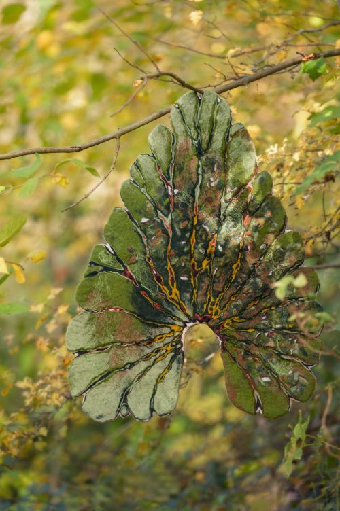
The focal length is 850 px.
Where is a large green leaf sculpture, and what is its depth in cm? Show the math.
Location: (194, 276)
Edge pixels: (167, 412), (219, 97)
Size in the image = √((219 - 167)² + (412 - 97)²) = 319 px
True size ≈ 35.8 cm
Depth = focal length × true size / size in the image = 850 × 35.8 / 319 = 95.4 cm
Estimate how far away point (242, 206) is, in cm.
94.9
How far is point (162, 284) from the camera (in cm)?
96.3
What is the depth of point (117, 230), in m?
0.954
